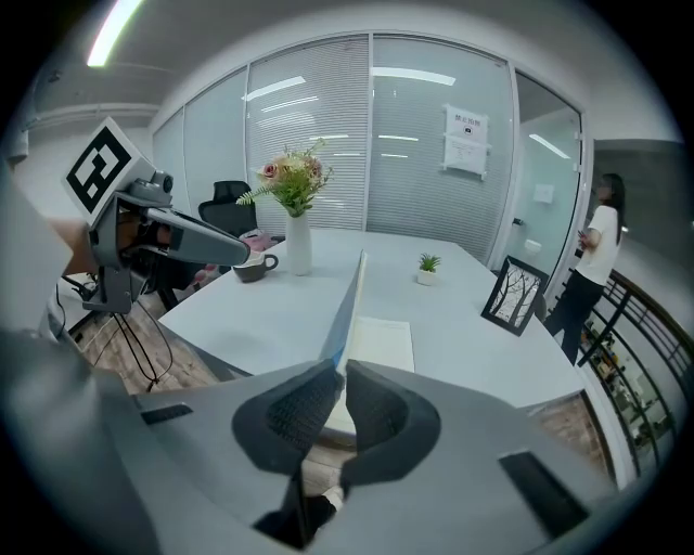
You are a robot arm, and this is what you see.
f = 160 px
- Which of the surface at <341, 182> and the notebook @ <381, 341> is the camera farther from? Use a full sentence.
- Of the pair the surface at <341, 182> and the notebook @ <381, 341>, the one farther out is the surface at <341, 182>.
- The surface at <412, 292> vs the surface at <375, 345>: is the first one farther from the camera? True or false?
- true
- Figure out whether the surface at <390, 188> or the surface at <303, 258> is nearer the camera. Use a full sentence.
- In the depth comparison of the surface at <303, 258> and the surface at <390, 188>, the closer one is the surface at <303, 258>.
